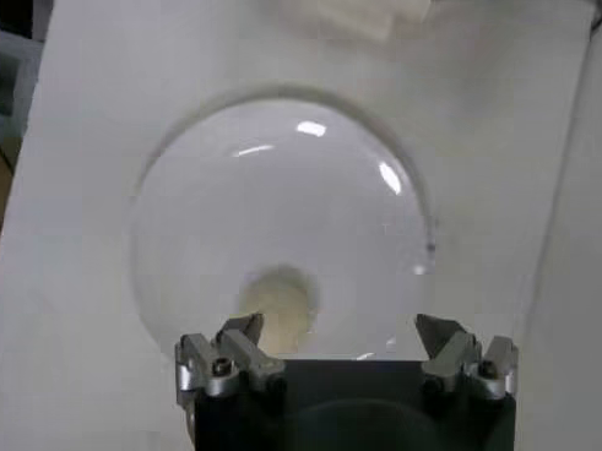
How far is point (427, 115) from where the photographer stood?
45.1cm

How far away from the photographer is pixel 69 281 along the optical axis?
412 mm

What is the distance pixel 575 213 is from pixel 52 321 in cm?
57.6

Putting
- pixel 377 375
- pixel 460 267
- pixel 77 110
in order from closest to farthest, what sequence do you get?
pixel 377 375
pixel 77 110
pixel 460 267

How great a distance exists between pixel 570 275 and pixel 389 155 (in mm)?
244

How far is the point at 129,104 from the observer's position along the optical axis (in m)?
0.414

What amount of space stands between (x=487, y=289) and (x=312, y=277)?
214 mm

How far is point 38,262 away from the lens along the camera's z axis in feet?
1.339

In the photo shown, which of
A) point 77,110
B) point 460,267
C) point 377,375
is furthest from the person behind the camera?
point 460,267

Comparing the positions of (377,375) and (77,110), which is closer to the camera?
(377,375)

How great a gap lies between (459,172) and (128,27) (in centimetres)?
38.7

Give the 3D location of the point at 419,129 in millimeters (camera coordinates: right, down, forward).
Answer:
(136, -109, 450)

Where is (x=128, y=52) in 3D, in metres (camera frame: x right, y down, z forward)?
(-0.174, -0.175, 0.413)

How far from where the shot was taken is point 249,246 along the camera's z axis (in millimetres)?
430

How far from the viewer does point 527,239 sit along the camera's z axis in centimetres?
47.3

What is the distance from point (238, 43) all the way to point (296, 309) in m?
0.287

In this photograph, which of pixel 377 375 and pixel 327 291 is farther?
pixel 327 291

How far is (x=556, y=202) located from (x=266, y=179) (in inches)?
13.90

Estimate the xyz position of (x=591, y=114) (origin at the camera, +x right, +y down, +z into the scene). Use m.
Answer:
(0.345, -0.132, 0.456)

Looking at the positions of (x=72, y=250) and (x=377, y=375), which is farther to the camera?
(x=72, y=250)

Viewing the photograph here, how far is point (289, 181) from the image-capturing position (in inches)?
16.98

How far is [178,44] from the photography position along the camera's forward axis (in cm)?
41.8

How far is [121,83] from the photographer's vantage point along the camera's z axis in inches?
16.25
